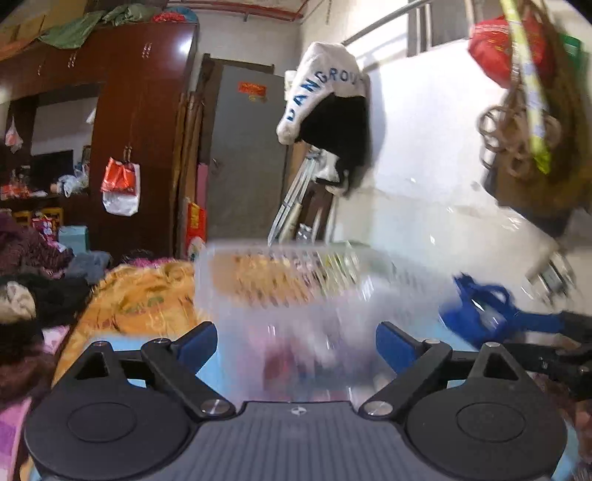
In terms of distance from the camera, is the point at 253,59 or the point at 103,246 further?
the point at 253,59

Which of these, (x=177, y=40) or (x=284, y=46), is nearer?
(x=177, y=40)

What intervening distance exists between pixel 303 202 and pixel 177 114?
1334mm

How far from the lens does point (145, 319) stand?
0.793m

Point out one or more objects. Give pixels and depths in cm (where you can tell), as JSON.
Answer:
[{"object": "light blue counter", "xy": [110, 339]}, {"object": "clear plastic basket", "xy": [296, 292]}, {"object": "blue bag", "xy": [481, 307], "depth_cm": 65.6}]

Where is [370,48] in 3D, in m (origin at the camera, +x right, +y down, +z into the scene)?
(0.433, -1.244, 1.191)

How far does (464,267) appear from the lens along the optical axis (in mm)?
787

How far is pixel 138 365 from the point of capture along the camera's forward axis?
81 millimetres

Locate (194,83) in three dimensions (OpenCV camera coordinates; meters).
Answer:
(-1.032, -1.818, 2.223)

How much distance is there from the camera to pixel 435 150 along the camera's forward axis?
88.9 cm

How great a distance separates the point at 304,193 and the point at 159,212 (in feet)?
4.130

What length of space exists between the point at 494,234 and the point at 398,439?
85.9 cm

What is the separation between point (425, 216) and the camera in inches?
38.17

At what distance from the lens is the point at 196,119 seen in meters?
2.278

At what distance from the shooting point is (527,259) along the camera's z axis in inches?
22.03

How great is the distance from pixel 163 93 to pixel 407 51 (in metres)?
1.900

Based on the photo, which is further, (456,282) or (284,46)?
(284,46)

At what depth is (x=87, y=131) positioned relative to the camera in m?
1.939
